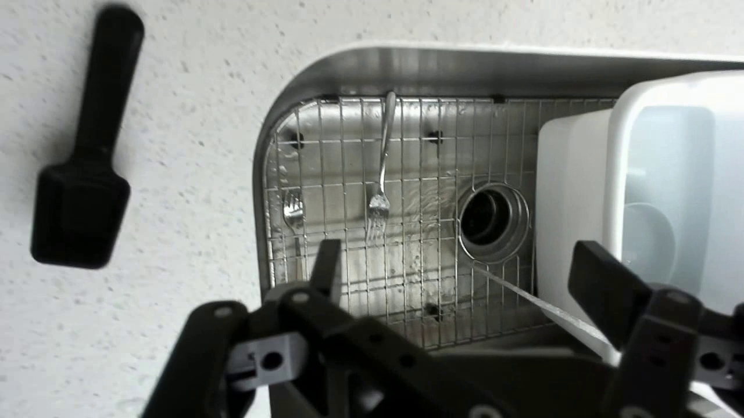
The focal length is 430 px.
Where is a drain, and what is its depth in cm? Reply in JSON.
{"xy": [494, 213], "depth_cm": 66.1}
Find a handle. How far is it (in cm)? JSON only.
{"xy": [120, 28], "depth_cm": 24.3}
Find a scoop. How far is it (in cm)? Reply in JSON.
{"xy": [81, 189], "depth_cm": 23.6}
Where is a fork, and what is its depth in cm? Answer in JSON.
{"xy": [378, 208], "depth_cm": 54.9}
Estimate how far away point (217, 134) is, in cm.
27.8
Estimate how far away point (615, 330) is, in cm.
13.1
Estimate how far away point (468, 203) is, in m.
0.606
